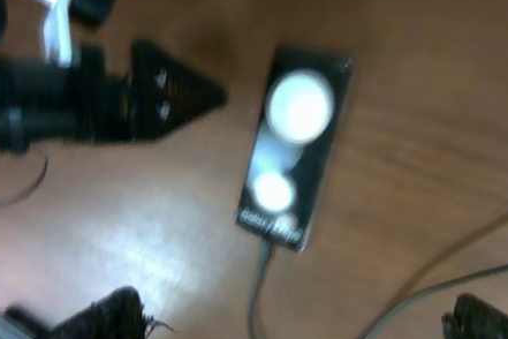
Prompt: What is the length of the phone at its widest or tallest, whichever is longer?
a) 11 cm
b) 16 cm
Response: b

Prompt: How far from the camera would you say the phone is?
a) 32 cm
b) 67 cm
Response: a

